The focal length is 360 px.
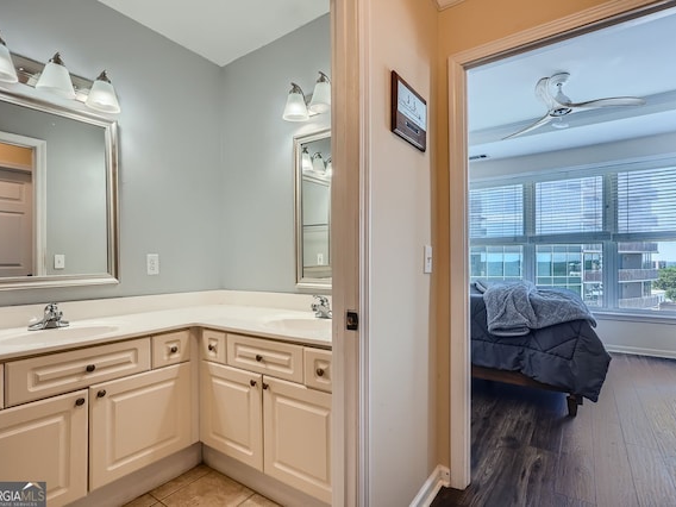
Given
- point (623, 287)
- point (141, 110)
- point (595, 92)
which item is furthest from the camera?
point (623, 287)

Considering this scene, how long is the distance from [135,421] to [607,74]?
4087 mm

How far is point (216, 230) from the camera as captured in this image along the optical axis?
8.65ft

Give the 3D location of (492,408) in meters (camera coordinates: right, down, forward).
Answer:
(1.14, 1.15, 2.58)

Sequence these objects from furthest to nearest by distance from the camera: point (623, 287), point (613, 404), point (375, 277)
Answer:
1. point (623, 287)
2. point (613, 404)
3. point (375, 277)

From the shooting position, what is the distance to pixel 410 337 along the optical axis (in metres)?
1.44

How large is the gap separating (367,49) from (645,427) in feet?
9.27

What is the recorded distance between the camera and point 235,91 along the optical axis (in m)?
2.58

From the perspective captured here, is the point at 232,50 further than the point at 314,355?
Yes

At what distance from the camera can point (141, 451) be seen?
1.67 meters

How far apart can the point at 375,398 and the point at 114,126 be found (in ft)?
6.81

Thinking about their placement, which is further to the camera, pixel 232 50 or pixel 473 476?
pixel 232 50

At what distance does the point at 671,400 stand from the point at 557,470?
66.7 inches

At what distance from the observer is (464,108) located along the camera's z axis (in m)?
1.66

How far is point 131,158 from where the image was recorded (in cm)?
218

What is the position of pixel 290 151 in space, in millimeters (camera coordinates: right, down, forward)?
(-298, -653, 2295)

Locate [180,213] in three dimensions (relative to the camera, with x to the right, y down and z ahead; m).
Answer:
(-1.05, -0.27, 2.42)

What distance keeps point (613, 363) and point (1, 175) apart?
5.16m

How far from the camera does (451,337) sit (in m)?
1.67

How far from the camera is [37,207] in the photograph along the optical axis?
6.07ft

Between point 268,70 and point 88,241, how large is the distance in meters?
1.52

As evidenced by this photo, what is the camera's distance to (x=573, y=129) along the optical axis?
3.78m

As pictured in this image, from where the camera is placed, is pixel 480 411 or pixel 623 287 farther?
pixel 623 287
